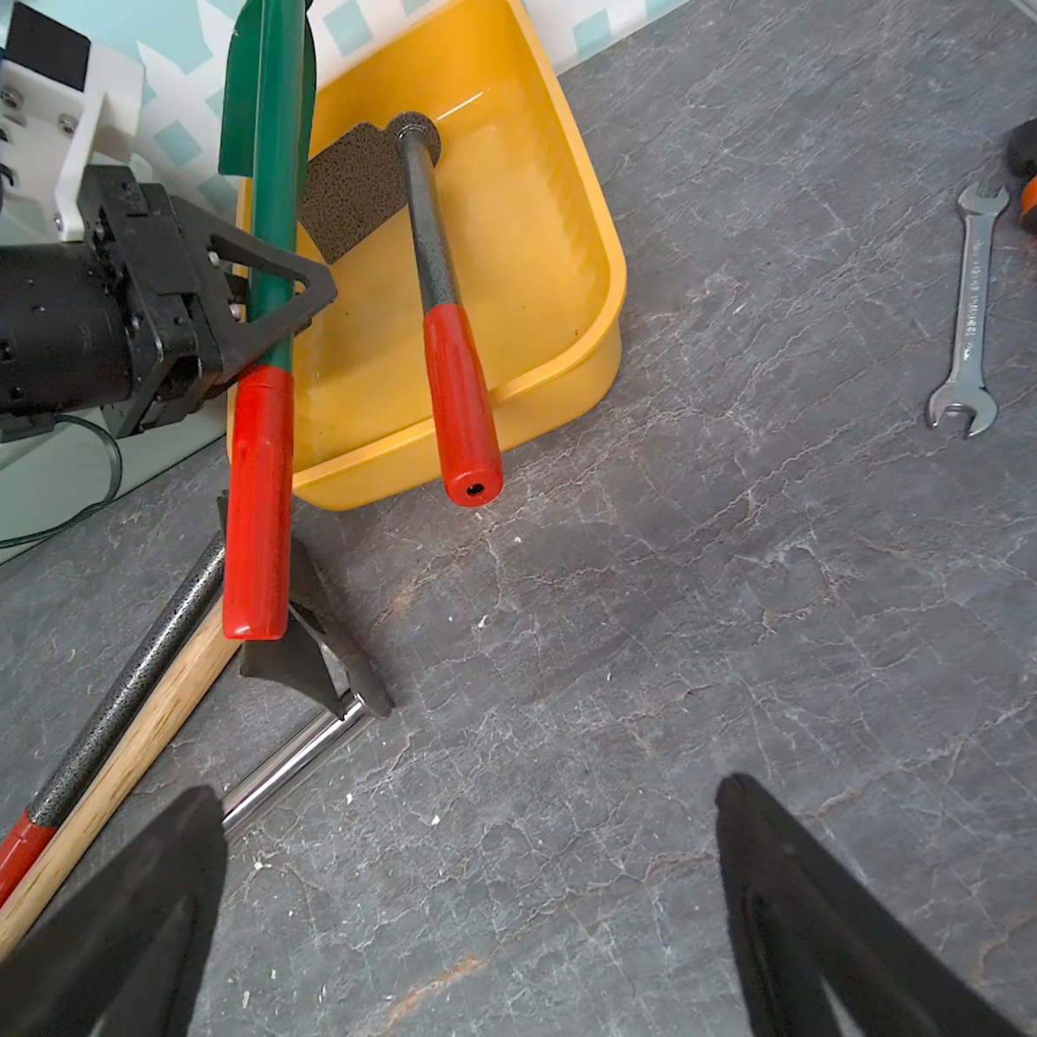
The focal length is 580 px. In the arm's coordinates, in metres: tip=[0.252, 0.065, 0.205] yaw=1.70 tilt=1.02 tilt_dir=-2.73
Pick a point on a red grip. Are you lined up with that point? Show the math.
Red grip: pixel (469, 451)
Going straight down, the gripper lands at: (651, 837)
Error right in the picture ≈ -0.040 m
Error up in the picture ≈ 0.130 m
Picture right, in the arm's axes = (cos(yaw), sin(yaw)) = (cos(1.70), sin(1.70)) = (-0.129, 0.992)
Picture up, in the arm's axes = (-sin(yaw), cos(yaw)) = (-0.992, -0.129)
Move = error right * picture right + error up * picture up = -0.040 * (-0.129, 0.992) + 0.130 * (-0.992, -0.129) = (-0.124, -0.056) m
Target = tip + move = (0.252, 0.065) + (-0.124, -0.056) = (0.128, 0.009) m
Length of the move = sqrt((-0.124)^2 + (-0.056)^2) = 0.136 m
Lined up (within 0.02 m)? 0.136 >= 0.02, so no
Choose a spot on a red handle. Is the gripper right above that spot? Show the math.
Red handle: pixel (262, 437)
Going straight down, the gripper lands at: (651, 837)
Error right in the picture ≈ -0.119 m
Error up in the picture ≈ 0.135 m
Picture right, in the arm's axes = (cos(yaw), sin(yaw)) = (cos(1.70), sin(1.70)) = (-0.129, 0.992)
Picture up, in the arm's axes = (-sin(yaw), cos(yaw)) = (-0.992, -0.129)
Move = error right * picture right + error up * picture up = -0.119 * (-0.129, 0.992) + 0.135 * (-0.992, -0.129) = (-0.119, -0.135) m
Target = tip + move = (0.252, 0.065) + (-0.119, -0.135) = (0.133, -0.070) m
Length of the move = sqrt((-0.119)^2 + (-0.135)^2) = 0.180 m
Lined up (within 0.02 m)? 0.180 >= 0.02, so no
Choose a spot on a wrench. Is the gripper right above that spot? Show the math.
Wrench: pixel (964, 394)
Going straight down, the gripper lands at: (651, 837)
Error right in the picture ≈ 0.163 m
Error up in the picture ≈ 0.167 m
Picture right, in the arm's axes = (cos(yaw), sin(yaw)) = (cos(1.70), sin(1.70)) = (-0.129, 0.992)
Picture up, in the arm's axes = (-sin(yaw), cos(yaw)) = (-0.992, -0.129)
Move = error right * picture right + error up * picture up = 0.163 * (-0.129, 0.992) + 0.167 * (-0.992, -0.129) = (-0.187, 0.140) m
Target = tip + move = (0.252, 0.065) + (-0.187, 0.140) = (0.065, 0.205) m
Length of the move = sqrt((-0.187)^2 + 0.140^2) = 0.234 m
Lined up (within 0.02 m)? 0.234 >= 0.02, so no
